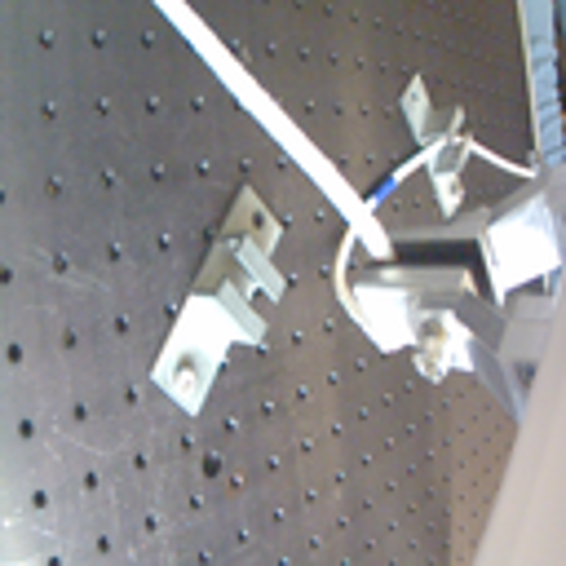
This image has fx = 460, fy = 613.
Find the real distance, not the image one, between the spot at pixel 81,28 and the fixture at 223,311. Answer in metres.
0.115 metres.
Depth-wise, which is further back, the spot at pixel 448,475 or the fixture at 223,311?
The spot at pixel 448,475.
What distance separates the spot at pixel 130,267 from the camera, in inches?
7.8 inches.
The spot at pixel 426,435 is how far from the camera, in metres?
0.335 metres.
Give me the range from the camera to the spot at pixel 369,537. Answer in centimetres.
29.6 centimetres.
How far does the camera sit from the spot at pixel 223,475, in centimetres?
22.8 centimetres.
